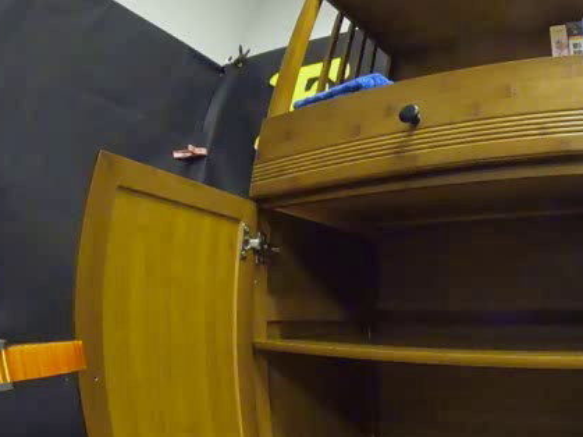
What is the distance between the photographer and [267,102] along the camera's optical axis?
1320 mm

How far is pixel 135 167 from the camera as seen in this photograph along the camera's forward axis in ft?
1.758

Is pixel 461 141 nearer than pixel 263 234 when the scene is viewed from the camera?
Yes

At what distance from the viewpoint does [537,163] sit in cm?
41.0

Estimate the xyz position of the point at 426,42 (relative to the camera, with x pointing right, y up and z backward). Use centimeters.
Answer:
(27.8, 49.6, -98.5)

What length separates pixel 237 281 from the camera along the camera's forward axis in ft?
2.037

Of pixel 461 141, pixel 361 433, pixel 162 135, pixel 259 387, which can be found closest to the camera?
pixel 461 141

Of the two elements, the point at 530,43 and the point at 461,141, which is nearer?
the point at 461,141

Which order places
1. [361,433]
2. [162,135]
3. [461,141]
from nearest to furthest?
[461,141], [361,433], [162,135]

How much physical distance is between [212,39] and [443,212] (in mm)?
1718

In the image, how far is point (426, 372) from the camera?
0.766 metres

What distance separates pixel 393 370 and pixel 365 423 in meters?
0.134

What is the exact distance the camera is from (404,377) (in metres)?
0.793

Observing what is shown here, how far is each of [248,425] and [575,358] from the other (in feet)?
1.495

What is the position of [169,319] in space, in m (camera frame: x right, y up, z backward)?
(-0.162, -0.129, -0.535)

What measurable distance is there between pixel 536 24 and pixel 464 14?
0.163 m

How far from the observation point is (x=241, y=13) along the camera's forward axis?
2.077 meters

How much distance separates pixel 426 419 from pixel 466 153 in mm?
595

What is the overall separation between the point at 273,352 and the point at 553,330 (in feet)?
1.492

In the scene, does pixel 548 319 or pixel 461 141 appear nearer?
pixel 461 141

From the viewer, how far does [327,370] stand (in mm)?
726

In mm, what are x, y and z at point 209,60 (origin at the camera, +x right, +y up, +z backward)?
(-346, 617, -1484)

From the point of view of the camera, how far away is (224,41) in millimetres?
1976
